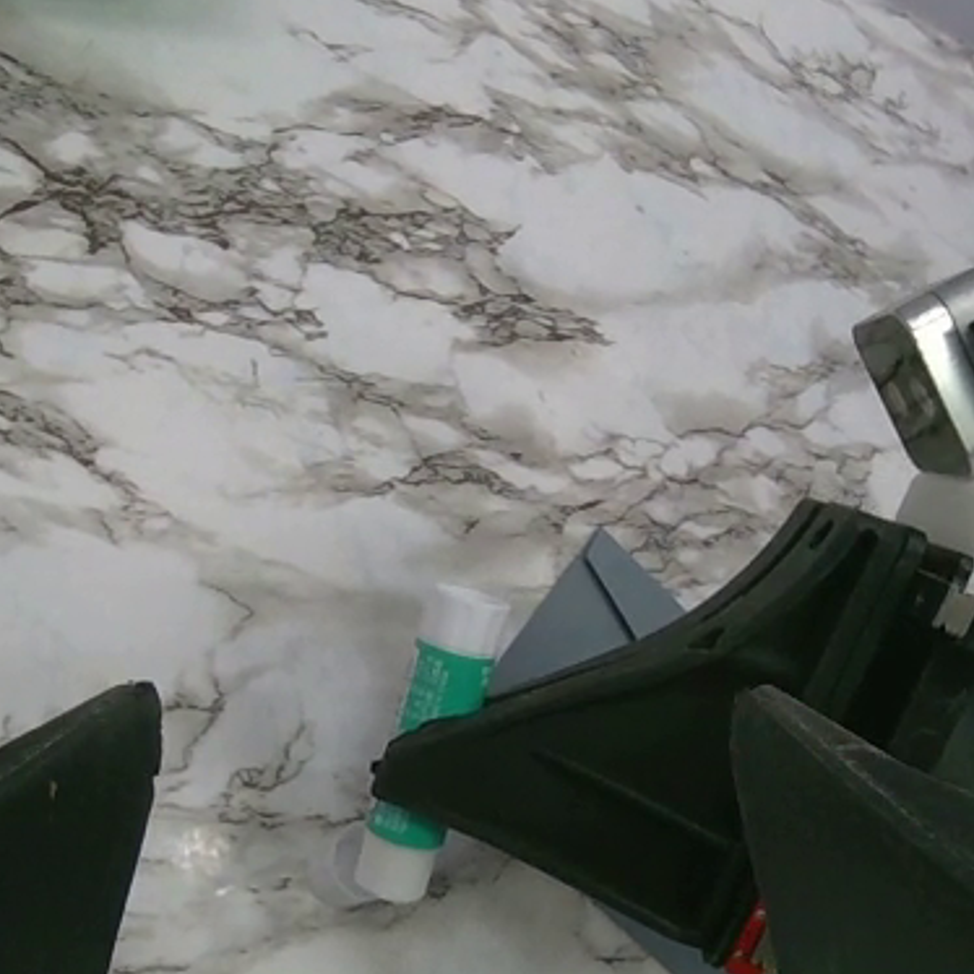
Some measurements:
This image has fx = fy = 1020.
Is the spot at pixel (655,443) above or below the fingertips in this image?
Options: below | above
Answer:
above
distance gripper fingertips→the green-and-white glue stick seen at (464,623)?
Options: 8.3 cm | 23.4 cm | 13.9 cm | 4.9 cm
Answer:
8.3 cm
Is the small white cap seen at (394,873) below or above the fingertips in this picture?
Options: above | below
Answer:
below
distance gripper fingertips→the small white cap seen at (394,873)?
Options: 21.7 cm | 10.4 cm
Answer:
10.4 cm
